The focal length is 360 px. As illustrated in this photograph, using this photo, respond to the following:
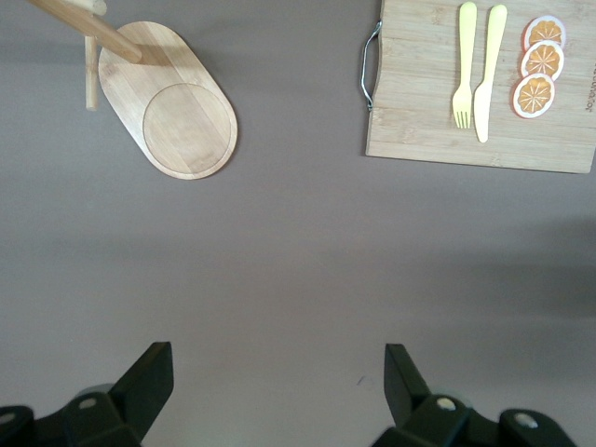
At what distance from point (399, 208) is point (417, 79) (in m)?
0.179

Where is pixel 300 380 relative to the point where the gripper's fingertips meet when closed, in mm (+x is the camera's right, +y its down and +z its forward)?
(9, 185, 419)

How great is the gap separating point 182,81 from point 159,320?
352 mm

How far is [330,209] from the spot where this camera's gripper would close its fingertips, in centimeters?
38.1

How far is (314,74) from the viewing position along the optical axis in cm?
49.4

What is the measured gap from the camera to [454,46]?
0.478 metres

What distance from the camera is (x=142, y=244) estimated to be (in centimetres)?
53.0

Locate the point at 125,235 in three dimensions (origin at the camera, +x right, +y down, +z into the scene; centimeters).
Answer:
(-25.7, 1.1, 52.6)

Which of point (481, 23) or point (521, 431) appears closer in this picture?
point (521, 431)

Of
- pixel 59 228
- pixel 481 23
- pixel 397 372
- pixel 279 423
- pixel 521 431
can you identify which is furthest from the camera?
pixel 279 423

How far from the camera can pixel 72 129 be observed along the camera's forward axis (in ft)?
1.625

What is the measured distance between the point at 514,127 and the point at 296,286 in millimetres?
387

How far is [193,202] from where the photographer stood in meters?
0.521

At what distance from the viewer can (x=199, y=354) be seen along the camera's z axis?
567mm

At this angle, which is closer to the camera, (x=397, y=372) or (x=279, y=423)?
(x=397, y=372)

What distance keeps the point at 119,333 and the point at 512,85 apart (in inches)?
26.68

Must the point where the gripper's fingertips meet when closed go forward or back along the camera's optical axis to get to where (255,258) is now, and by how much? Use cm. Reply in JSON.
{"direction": "forward", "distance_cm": 37.7}

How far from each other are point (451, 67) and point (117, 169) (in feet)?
1.580

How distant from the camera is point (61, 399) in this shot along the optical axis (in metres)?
0.573

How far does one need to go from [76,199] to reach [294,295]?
346mm

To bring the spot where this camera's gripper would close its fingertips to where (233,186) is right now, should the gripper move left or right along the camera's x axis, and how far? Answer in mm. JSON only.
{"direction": "left", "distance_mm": 87}

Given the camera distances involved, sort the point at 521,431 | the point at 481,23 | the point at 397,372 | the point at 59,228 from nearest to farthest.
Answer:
1. the point at 521,431
2. the point at 397,372
3. the point at 481,23
4. the point at 59,228

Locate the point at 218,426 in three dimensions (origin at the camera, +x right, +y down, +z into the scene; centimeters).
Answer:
(-13.7, 32.9, 59.4)

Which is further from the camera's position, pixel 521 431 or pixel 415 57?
pixel 415 57

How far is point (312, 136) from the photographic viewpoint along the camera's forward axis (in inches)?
20.07

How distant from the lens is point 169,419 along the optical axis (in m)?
0.587

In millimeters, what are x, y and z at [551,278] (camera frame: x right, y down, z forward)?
(397, 81, 566)
